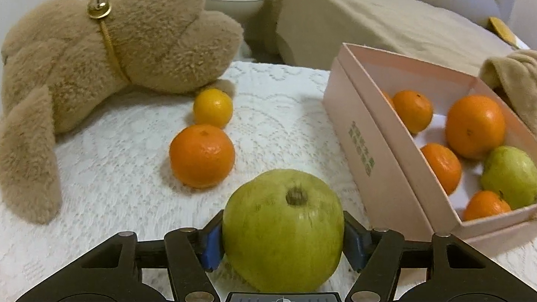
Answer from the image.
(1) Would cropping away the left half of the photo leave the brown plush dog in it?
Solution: No
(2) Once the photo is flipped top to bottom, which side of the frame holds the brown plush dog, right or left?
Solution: Left
